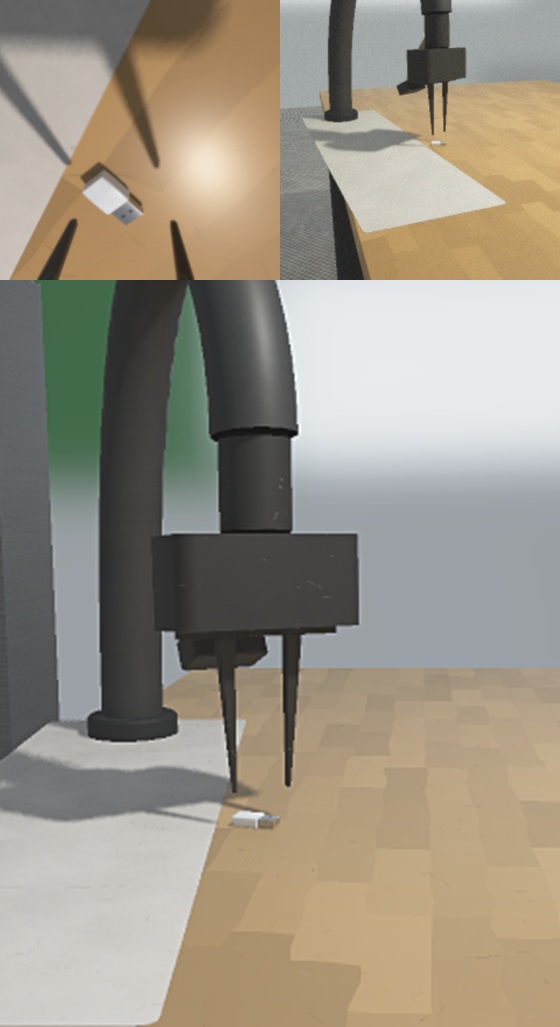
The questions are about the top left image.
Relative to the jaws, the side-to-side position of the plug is 0.007 metres to the left.
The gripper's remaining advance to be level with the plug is 0.016 metres.
